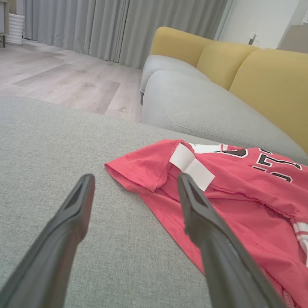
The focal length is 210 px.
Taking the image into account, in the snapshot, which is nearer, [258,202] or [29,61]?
[258,202]

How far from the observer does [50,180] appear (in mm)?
235

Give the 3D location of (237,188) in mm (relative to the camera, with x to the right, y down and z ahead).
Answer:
(98, 42, 255)

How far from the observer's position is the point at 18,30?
2646mm

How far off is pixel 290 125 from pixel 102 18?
11.099 ft

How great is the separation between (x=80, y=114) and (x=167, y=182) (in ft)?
0.915

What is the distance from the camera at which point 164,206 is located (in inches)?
9.49

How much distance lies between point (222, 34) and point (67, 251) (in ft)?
12.172

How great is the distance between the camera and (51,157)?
0.886ft

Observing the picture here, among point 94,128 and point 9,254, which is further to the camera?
point 94,128

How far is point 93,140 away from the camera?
33.6 centimetres

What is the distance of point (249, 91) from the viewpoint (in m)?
1.400

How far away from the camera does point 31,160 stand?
256 mm

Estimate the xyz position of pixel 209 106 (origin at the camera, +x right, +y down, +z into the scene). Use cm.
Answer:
(21.3, -18.4, 83.7)

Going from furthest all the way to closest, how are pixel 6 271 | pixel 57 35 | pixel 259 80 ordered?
pixel 57 35 → pixel 259 80 → pixel 6 271

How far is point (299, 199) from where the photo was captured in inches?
10.61

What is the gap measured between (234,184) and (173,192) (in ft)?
0.237

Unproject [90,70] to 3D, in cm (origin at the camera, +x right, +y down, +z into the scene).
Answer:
(-78.1, -103.2, 254.8)

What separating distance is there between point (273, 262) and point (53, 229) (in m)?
0.217

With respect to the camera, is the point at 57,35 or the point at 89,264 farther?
the point at 57,35

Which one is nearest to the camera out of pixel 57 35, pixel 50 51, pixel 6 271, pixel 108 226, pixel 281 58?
pixel 6 271

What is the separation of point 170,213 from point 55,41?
4.076 m

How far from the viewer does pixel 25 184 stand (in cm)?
22.1
